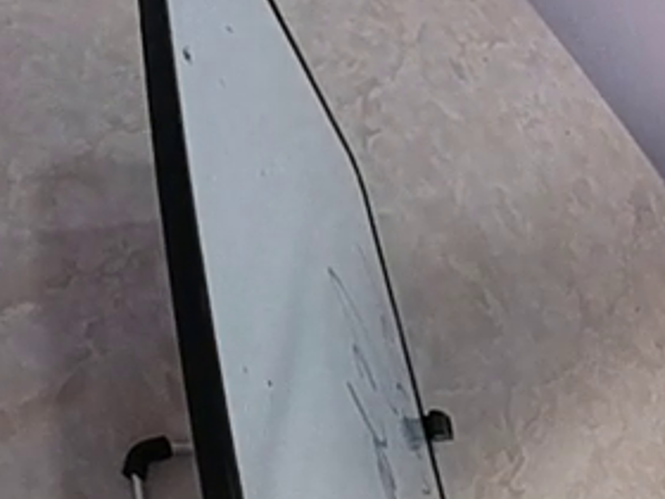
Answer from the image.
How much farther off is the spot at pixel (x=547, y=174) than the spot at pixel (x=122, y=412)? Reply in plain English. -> By about 10.6 in.
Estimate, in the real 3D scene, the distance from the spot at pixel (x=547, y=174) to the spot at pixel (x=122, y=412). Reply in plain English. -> ~15.7 in
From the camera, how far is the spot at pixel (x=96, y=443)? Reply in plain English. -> It's about 14.0 in away.
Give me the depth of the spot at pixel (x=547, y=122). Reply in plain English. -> Somewhere near 26.7 in.
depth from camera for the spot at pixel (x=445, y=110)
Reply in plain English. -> That's 24.0 in.
